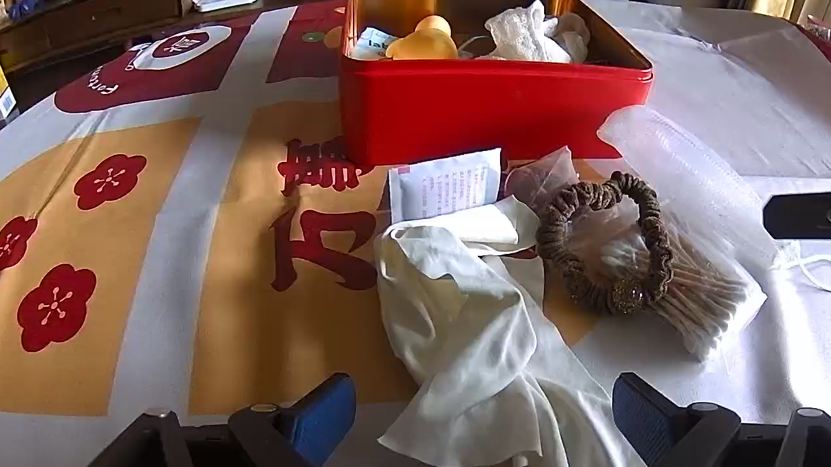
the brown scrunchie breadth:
5.2 centimeters
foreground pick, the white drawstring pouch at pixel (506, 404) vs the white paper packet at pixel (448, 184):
the white drawstring pouch
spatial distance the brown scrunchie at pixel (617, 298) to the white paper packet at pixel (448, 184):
8.4 centimeters
